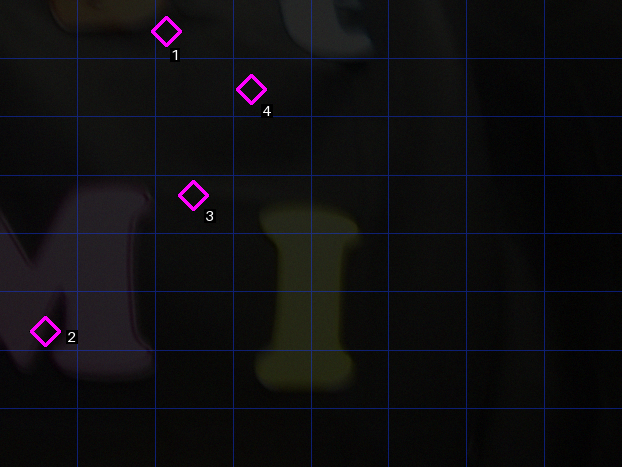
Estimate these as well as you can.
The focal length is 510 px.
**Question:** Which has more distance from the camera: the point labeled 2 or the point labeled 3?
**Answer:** point labeled 3

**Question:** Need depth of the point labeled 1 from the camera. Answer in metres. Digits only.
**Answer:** 0.789

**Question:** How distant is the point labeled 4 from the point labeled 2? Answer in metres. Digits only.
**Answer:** 0.551

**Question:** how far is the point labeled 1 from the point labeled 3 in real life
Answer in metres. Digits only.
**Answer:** 0.356

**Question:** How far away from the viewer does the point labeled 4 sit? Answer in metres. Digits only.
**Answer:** 0.806

